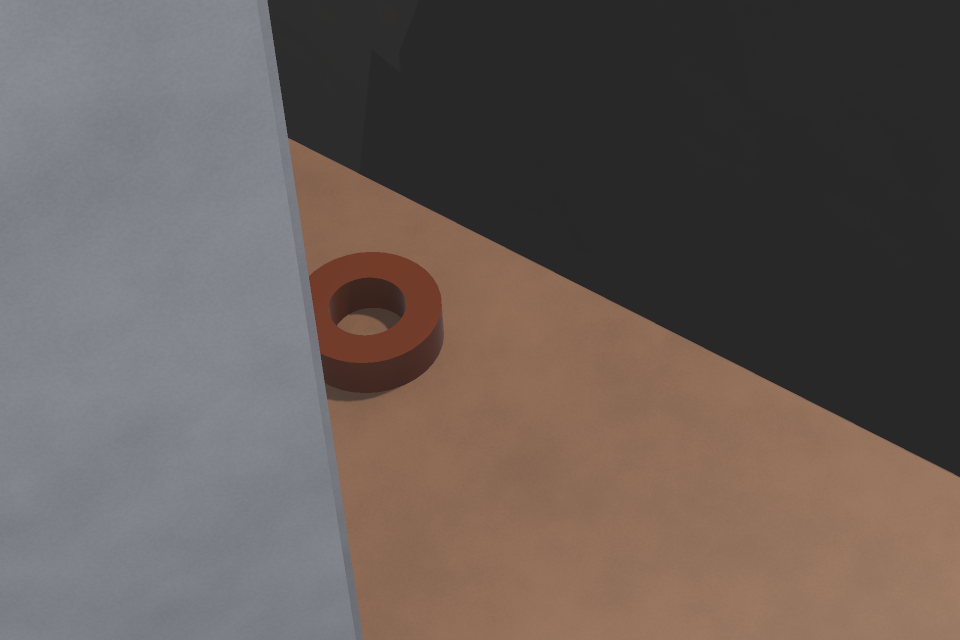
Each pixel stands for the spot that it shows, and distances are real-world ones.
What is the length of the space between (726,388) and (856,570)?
9.9cm

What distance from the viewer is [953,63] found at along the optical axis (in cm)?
109.2

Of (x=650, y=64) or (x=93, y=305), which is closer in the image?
(x=93, y=305)

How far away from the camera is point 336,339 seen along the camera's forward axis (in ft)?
2.642

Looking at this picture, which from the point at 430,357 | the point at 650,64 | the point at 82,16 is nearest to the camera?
the point at 82,16

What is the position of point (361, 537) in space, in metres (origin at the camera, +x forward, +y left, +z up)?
(0.763, 0.046, -0.084)

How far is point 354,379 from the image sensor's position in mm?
805

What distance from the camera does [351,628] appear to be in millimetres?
548

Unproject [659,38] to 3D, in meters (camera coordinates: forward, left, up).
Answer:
(1.225, -0.111, 0.174)

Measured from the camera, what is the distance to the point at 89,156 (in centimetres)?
39.3

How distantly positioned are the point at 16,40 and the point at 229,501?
156mm

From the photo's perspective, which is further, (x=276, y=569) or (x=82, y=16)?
(x=276, y=569)

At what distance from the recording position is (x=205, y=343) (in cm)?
44.4

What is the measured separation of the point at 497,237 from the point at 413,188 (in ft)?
0.258

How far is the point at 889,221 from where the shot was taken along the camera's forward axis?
1204 mm

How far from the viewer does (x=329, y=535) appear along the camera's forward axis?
0.513m

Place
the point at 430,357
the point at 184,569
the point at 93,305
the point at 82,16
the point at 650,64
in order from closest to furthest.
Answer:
the point at 82,16, the point at 93,305, the point at 184,569, the point at 430,357, the point at 650,64

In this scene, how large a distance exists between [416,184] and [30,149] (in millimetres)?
1110

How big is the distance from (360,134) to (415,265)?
67.9cm

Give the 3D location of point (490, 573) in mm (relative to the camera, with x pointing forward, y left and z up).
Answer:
(750, -4, -96)

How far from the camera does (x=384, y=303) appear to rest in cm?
83.8

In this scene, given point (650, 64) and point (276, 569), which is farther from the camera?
point (650, 64)

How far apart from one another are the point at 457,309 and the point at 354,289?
0.045 meters
